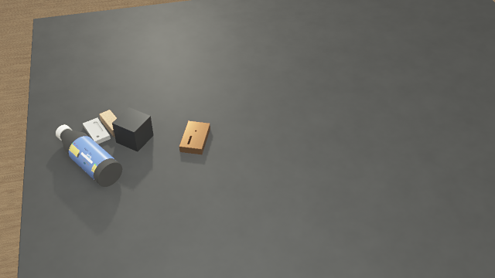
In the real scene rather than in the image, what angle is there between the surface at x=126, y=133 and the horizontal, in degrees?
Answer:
89°.
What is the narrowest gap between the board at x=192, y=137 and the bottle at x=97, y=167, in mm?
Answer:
120mm.
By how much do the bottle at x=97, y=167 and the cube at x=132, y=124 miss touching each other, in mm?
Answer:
44mm.
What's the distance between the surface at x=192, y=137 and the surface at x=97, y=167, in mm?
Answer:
200mm.
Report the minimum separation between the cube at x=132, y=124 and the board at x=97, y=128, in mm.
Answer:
16mm.
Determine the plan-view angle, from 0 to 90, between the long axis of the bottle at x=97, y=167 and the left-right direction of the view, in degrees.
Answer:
46°.
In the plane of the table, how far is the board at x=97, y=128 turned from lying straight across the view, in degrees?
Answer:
57°.
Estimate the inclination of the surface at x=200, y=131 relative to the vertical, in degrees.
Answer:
90°.
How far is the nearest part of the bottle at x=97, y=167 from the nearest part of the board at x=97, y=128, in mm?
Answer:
14mm.
